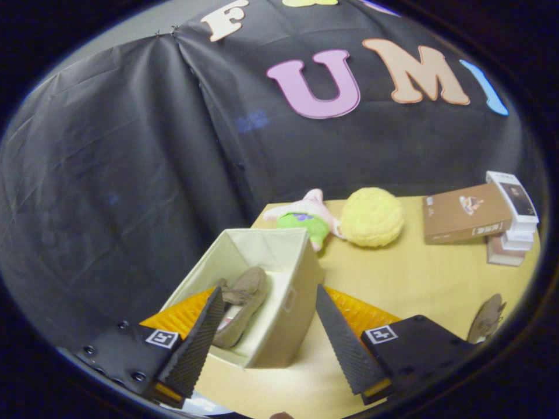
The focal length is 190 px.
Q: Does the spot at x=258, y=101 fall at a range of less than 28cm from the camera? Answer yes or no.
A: No
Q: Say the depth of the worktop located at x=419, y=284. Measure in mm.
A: 284mm
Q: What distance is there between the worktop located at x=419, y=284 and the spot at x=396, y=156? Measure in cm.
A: 50.1cm
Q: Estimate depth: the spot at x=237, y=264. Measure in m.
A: 0.417m
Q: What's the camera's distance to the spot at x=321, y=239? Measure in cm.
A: 43.5cm
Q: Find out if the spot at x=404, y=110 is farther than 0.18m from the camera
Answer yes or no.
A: Yes
